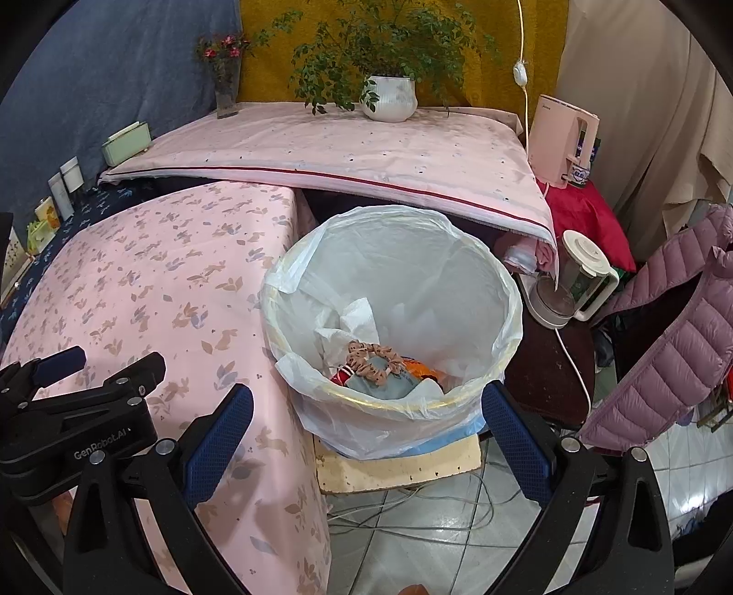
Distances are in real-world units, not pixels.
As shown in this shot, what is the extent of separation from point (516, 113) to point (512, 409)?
0.968m

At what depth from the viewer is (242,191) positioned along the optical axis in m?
0.436

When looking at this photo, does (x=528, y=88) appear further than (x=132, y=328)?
Yes

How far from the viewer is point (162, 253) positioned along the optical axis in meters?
0.326

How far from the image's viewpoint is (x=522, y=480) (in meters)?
0.068

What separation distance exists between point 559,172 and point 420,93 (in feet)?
1.674

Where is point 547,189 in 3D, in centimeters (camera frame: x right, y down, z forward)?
(45.3, -30.0, 56.9)

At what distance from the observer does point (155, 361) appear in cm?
12.9

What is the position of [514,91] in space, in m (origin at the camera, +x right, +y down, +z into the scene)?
(0.451, -0.668, 0.598)

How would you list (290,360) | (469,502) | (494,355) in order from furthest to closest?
(469,502) → (494,355) → (290,360)

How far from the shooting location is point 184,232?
35.7 centimetres

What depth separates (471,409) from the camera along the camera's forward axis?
205 millimetres

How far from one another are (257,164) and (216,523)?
518 millimetres

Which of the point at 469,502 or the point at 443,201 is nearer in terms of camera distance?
the point at 443,201

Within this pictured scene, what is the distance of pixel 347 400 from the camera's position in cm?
18.8

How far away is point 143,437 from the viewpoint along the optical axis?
0.258ft

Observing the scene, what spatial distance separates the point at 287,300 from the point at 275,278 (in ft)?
0.082

